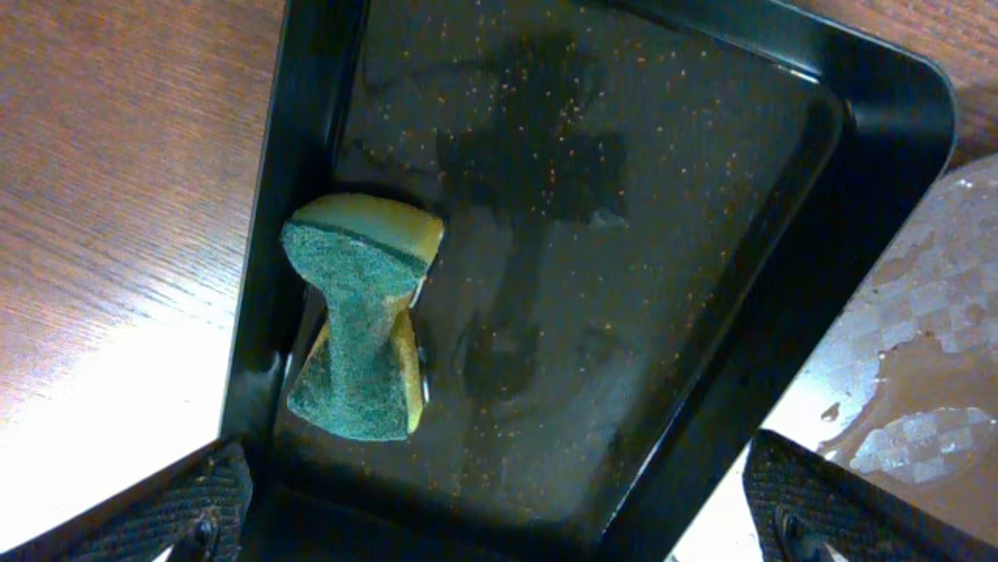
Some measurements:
(1) Within 2 centimeters, is the end effector aimed at the sponge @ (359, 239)?
Solution: no
(2) Should you shift left or right to be lined up with the narrow black tray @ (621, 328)?
Solution: Should be right.
(3) Along the approach vector, what's the offset from the TCP to the narrow black tray?
Solution: Estimated 11 centimeters.
